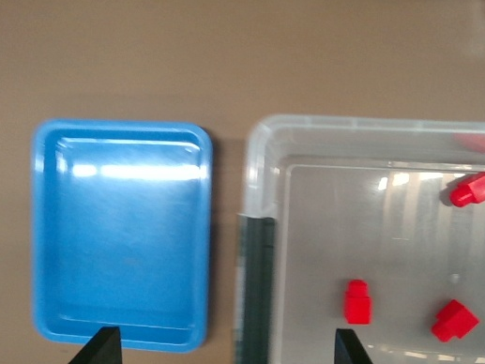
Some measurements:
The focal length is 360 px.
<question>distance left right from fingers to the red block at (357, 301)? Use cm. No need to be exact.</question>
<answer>16 cm right.</answer>
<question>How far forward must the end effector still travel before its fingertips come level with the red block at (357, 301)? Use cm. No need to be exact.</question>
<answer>33 cm.</answer>
